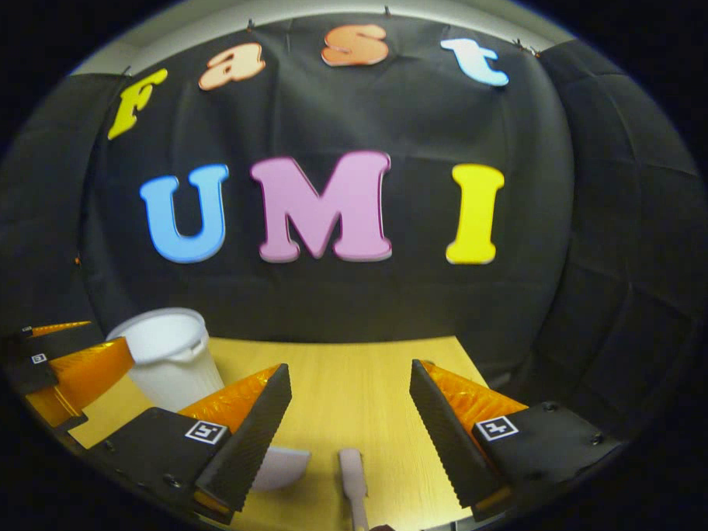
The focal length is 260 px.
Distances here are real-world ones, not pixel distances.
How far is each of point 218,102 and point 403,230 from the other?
490 millimetres

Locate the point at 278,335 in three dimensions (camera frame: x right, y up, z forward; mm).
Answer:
(-172, -183, 528)

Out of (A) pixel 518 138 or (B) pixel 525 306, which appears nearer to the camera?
(A) pixel 518 138

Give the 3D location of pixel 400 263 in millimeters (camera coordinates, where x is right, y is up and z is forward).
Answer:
(90, 4, 476)

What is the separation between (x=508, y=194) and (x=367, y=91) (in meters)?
0.364

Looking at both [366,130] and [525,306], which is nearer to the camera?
[366,130]

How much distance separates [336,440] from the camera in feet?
0.921

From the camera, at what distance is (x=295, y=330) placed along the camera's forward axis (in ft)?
1.717

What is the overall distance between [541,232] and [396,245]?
0.370 meters

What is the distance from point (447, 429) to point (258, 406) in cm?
8.5

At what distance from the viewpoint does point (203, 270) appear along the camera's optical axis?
0.466 m

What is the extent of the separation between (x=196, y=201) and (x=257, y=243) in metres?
0.169

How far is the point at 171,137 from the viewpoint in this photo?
0.358 meters

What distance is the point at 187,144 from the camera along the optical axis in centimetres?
37.0

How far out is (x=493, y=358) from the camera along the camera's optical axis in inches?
23.25

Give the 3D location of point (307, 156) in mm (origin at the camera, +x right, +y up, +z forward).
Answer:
(-81, 220, 395)

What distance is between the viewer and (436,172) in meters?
0.415

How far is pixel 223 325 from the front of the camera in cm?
51.6

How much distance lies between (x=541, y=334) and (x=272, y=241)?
77.8 centimetres

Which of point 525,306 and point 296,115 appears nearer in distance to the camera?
point 296,115

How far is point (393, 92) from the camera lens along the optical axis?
35.4cm
